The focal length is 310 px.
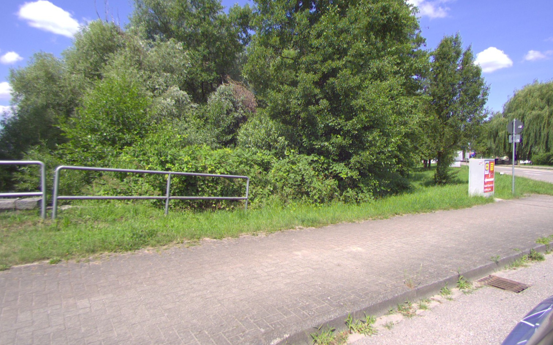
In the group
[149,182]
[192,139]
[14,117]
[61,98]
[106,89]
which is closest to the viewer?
[149,182]

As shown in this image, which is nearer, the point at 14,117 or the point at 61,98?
the point at 14,117

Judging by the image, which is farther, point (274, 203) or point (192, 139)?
point (192, 139)

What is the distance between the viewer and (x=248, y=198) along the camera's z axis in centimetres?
907

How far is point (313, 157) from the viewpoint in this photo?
10.7 metres

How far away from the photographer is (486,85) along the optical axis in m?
19.8

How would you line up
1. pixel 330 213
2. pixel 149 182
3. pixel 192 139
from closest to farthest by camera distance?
pixel 330 213 < pixel 149 182 < pixel 192 139

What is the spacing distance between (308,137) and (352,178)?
7.35 ft

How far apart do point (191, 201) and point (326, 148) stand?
5.57m

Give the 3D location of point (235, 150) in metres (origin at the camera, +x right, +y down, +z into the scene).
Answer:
(-1.32, -0.68, 10.15)

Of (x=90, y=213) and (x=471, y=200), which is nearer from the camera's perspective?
(x=90, y=213)

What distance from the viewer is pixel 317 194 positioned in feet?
29.3

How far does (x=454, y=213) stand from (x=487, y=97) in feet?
51.1

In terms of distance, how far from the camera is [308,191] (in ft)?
31.4

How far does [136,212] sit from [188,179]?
2.13 metres

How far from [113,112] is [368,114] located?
9.73m

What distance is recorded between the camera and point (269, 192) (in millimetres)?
9415

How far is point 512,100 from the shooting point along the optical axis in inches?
2454

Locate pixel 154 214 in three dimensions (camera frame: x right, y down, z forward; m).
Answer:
(-2.48, 0.82, 6.42)

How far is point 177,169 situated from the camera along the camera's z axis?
7661mm

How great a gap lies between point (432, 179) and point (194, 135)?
2089 cm

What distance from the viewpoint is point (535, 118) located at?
57480 millimetres

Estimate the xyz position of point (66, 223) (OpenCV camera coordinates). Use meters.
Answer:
(-3.44, 0.81, 5.18)
